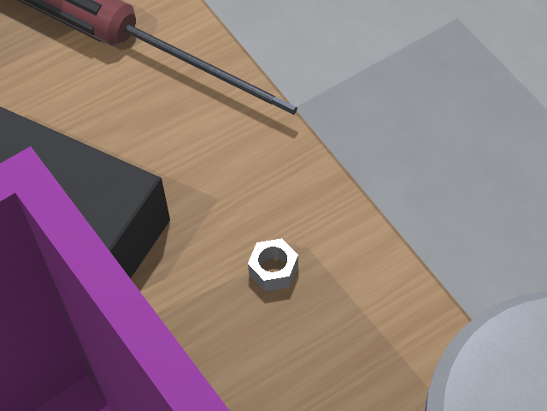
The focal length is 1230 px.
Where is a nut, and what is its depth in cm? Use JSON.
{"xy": [268, 253], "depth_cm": 45.2}
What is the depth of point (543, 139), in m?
1.432
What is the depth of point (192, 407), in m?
0.296
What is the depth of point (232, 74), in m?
0.489
